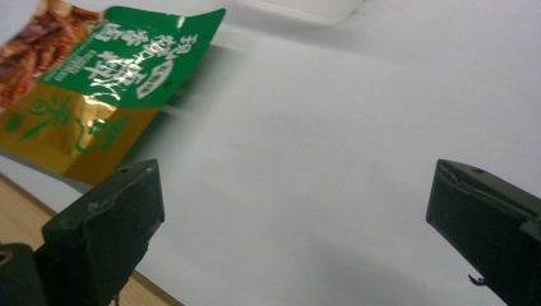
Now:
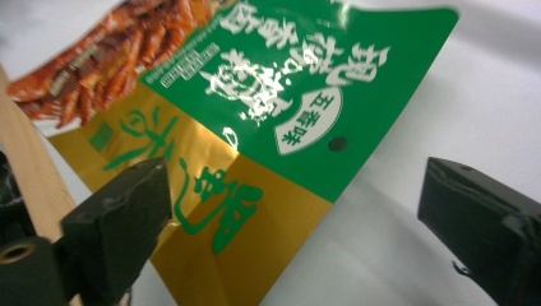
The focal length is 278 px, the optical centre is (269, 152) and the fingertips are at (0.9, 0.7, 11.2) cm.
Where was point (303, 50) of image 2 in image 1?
[151, 44]
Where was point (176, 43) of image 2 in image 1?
[64, 54]
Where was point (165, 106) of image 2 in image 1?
[60, 91]
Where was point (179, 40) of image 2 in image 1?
[66, 52]
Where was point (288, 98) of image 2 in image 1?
[144, 72]
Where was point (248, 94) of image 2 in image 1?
[118, 75]
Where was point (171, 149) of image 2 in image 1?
[69, 115]
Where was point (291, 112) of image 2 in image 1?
[146, 78]
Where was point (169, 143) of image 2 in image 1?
[66, 112]
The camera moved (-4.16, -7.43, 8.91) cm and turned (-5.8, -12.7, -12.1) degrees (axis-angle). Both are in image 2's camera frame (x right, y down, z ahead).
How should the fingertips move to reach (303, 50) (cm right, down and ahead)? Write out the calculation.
Same point in image 1: (151, 44)
Lens distortion: small
Corrected for the turn = (151, 44) rotated by (5.8, 12.7, 12.1) degrees = (241, 2)
Shift in x = 241 − 303 = -62 px
Pixels from centre = 241 − 269 = -28 px
Depth = (focal length × move right − pixels from centre × move ahead) / shift = (278 × (-4.16) − (-28) × 8.91) / (-62) = (-1156.48 − (-249.48)) / (-62) = -907 / (-62) = 14.6 cm
Right of the camera = (x − centre x) × depth / focal length = (303 − 269) × 14.6 / 278 = 1.8 cm
Down from the camera = (y − centre y) × depth / focal length = (50 − 152) × 14.6 / 278 = -5.4 cm
Offset = (right, down, depth) − fingertips = (1.8, -5.4, 14.6) − (0.9, 0.7, 11.2) = (0.9, -6.1, 3.4) cm
If I closed now, would that point be between the fingertips? no
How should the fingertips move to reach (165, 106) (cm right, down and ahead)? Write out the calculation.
Same point in image 1: (60, 91)
Lens distortion: small
Corrected for the turn = (60, 91) rotated by (5.8, 12.7, 12.1) degrees = (156, 37)
Shift in y = 37 − 106 = -69 px
Pixels from centre = 37 − 152 = -115 px
Depth = (focal length × move down − pixels from centre × move ahead) / shift = (278 × (-7.43) − (-115) × 8.91) / (-69) = (-2065.54 − (-1024.65)) / (-69) = -1040.89 / (-69) = 15.1 cm
Right of the camera = (x − centre x) × depth / focal length = (165 − 269) × 15.1 / 278 = -5.6 cm
Down from the camera = (y − centre y) × depth / focal length = (106 − 152) × 15.1 / 278 = -2.5 cm
Offset = (right, down, depth) − fingertips = (-5.6, -2.5, 15.1) − (0.9, 0.7, 11.2) = (-6.5, -3.2, 3.9) cm
If I closed now, would that point be between the fingertips? no
